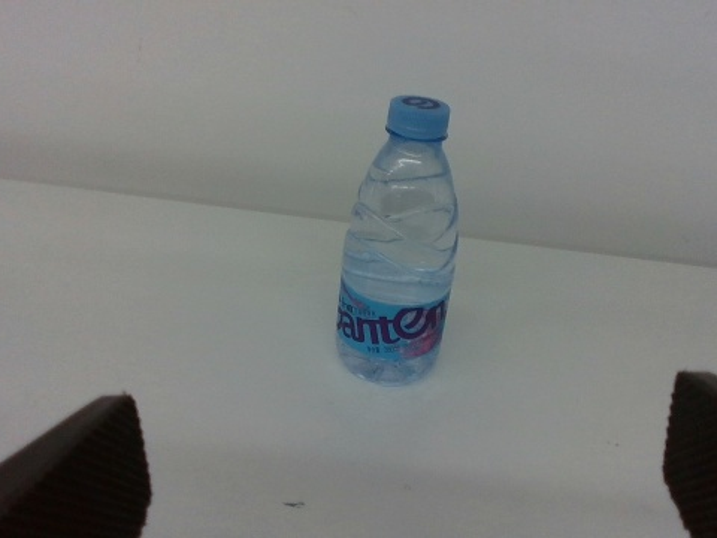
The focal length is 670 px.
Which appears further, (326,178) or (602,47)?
(326,178)

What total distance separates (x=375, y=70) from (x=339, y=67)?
0.032m

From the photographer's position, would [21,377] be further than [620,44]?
No

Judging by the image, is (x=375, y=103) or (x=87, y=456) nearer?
(x=87, y=456)

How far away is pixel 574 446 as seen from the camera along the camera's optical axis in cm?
38.5

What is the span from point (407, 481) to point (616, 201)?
41.6 centimetres

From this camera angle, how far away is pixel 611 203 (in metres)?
0.650

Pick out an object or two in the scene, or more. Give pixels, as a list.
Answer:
- water bottle (401, 254)

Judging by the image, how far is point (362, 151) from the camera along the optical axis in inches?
24.94

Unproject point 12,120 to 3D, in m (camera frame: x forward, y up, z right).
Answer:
(0.625, 0.135, -0.315)

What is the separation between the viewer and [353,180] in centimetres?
64.7

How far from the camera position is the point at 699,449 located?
4.18 inches

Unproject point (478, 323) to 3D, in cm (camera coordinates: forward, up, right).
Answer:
(48.6, -3.9, 8.7)

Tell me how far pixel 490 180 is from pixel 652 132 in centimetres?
14.9

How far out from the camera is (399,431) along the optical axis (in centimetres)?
37.7

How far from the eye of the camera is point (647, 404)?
16.85 inches

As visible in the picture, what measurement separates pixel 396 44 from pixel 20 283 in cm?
35.2

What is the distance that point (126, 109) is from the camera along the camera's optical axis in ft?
2.028
